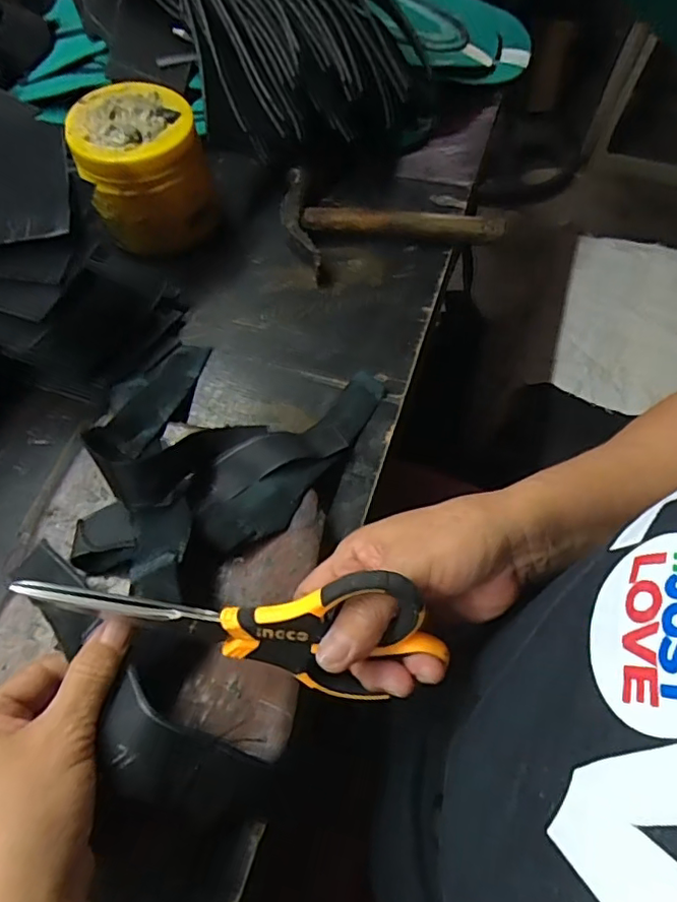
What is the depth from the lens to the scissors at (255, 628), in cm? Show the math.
Opposite edges: (21, 595), (413, 584)
Physical size parallel to the image plane ≈ 18.8 cm
Size in pixels = sqrt((413 - 21)^2 + (595 - 584)^2) = 392 px
Focal length ≈ 580 px
Distance = focal length * physical size / size in pixels = 580 * 18.8 / 392 = 27.8 cm
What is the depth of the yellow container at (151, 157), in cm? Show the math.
Opposite edges: (115, 83), (169, 255)
Physical size parallel to the image plane ≈ 14.6 cm
Size in pixels = sqrt((169 - 115)^2 + (255 - 83)^2) = 180 px
Distance = focal length * physical size / size in pixels = 580 * 14.6 / 180 = 47.0 cm
